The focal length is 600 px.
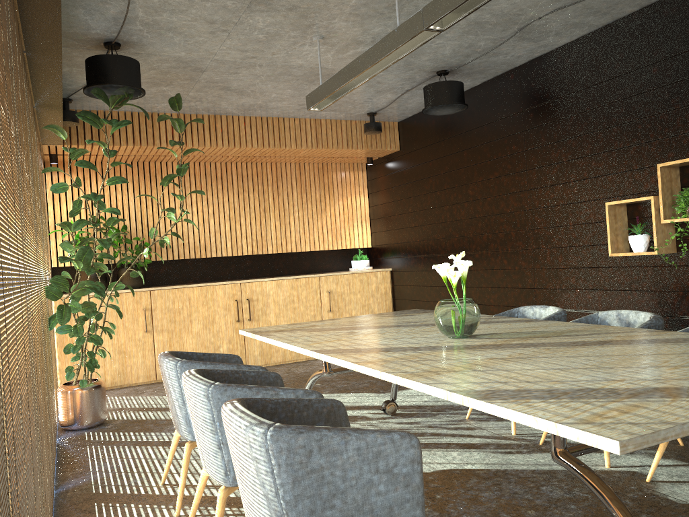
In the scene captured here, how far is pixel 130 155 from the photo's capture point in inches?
318

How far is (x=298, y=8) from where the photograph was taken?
4.75 m

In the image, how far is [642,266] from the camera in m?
5.41

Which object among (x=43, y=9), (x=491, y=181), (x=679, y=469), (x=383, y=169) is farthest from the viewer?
(x=383, y=169)

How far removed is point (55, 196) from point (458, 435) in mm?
6257

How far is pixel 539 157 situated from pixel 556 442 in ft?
15.0

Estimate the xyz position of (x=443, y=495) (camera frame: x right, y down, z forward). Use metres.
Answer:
(0.60, 1.44, 3.64)

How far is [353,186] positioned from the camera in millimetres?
9988

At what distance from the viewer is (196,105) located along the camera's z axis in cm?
736

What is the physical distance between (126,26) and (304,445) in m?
4.14

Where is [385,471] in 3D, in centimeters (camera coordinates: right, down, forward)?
(15, 77, 215)

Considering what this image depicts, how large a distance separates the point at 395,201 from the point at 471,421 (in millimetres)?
4739

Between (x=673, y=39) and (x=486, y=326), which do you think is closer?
(x=486, y=326)

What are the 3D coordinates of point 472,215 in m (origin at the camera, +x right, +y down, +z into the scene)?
(1.63, -0.55, 7.58)

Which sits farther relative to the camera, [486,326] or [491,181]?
[491,181]

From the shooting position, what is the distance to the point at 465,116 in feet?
24.9

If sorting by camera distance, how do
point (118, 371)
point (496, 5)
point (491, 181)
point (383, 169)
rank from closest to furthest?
1. point (496, 5)
2. point (491, 181)
3. point (118, 371)
4. point (383, 169)

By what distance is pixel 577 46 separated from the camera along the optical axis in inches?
232

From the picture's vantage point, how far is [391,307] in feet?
31.3

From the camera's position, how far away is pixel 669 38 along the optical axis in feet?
16.5

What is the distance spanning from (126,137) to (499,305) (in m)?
5.11

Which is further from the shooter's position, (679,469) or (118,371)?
(118,371)

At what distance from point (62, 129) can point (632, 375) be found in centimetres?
533
